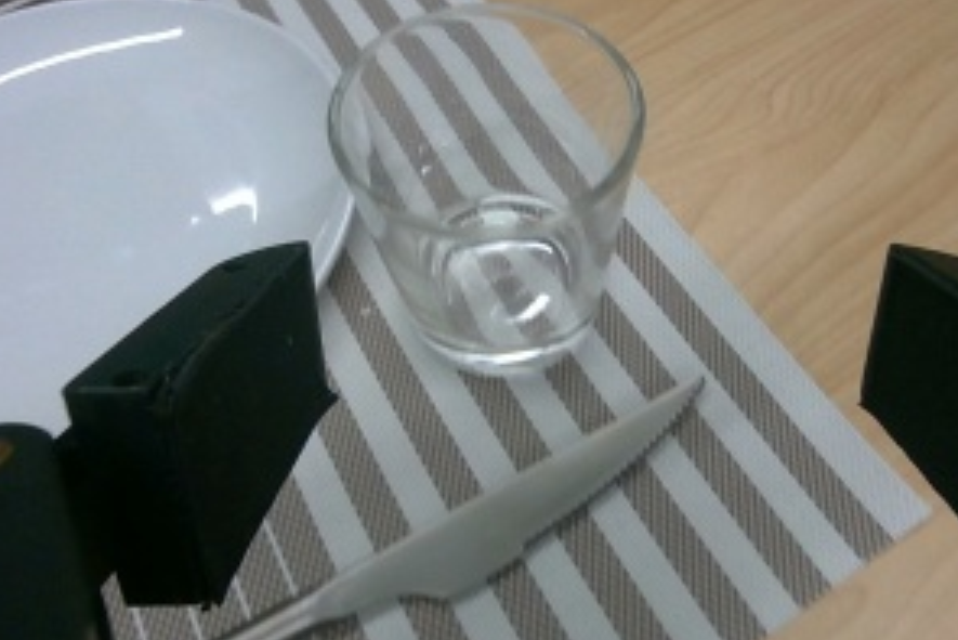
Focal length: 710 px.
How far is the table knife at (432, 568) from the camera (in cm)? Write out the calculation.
Real span ≈ 1.8 cm
Edges: (414, 535), (447, 595)
Apparent span = √((447 − 414)² + (595 − 535)²) = 68 px
Depth = focal length × real span / apparent span = 710 × 1.8 / 68 = 18.8 cm
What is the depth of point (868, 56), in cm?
29.8
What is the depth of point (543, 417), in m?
0.216
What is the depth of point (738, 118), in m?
0.279
